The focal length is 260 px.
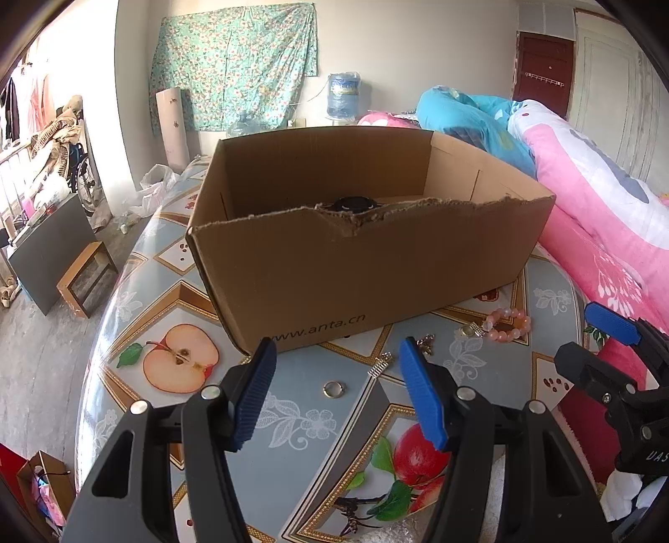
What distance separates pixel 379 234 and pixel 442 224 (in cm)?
4.3

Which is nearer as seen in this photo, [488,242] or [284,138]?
[488,242]

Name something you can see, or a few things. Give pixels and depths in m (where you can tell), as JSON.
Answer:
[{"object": "table", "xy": [293, 414], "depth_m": 0.153}, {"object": "watch", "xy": [353, 204], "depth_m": 0.324}, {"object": "ring", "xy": [333, 389]}, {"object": "cardboard box", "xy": [368, 267], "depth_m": 0.151}]

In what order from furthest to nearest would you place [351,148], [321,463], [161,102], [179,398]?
[161,102]
[351,148]
[179,398]
[321,463]

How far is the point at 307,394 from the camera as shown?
164 mm

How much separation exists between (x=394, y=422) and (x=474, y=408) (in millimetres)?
99

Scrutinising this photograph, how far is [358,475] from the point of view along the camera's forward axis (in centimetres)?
12.4

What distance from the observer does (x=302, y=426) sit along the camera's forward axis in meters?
0.147

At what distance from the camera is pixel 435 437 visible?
2.60 inches

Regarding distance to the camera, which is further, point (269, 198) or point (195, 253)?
point (269, 198)

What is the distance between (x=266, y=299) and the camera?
5.62 inches

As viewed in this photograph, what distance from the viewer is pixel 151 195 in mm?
1205

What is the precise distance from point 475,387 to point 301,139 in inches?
12.47

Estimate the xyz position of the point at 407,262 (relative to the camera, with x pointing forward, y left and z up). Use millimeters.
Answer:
(159, -46, 12)

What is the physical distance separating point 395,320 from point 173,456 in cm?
20.0

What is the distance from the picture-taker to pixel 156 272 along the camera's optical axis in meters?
0.240

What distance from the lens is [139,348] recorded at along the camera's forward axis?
0.564 feet

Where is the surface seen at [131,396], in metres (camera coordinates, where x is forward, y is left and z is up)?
(0.139, 0.160, -0.090)
